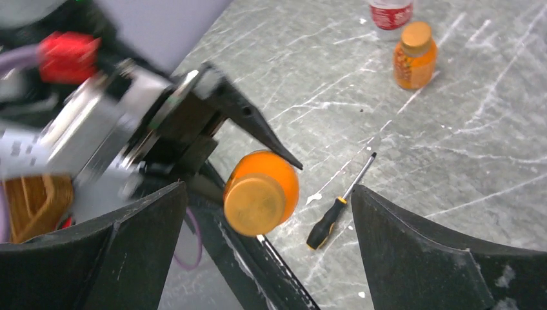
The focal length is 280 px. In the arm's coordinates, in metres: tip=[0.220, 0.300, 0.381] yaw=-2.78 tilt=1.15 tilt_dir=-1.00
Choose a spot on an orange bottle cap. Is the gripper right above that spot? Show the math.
Orange bottle cap: pixel (255, 196)
Going straight down, the gripper lands at: (370, 209)
Error right in the image ≈ -0.023 m
Error up in the image ≈ -0.001 m
Image right, in the arm's axes = (cos(yaw), sin(yaw)) = (cos(-2.78), sin(-2.78)) = (-0.935, -0.354)
Image up, in the arm's axes = (-sin(yaw), cos(yaw)) = (0.354, -0.935)
Move = error right · image right + error up · image up = -0.023 · (-0.935, -0.354) + (-0.001) · (0.354, -0.935) = (0.021, 0.009) m
Goal = tip + move = (0.220, 0.300) + (0.021, 0.009) = (0.241, 0.309) m
Distance to move = √(0.021² + 0.009²) = 0.023 m
Lined up (within 0.02 m)? 0.023 ≥ 0.02, so no
